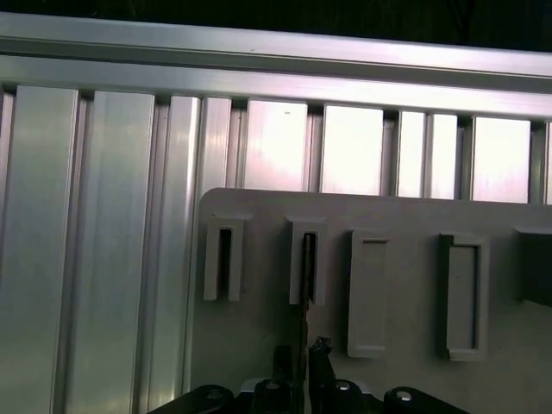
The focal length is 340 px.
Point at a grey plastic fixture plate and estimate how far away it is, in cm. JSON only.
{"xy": [423, 280], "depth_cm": 17.0}
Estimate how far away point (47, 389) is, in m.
0.169
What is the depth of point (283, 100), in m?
0.177
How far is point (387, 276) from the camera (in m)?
0.169
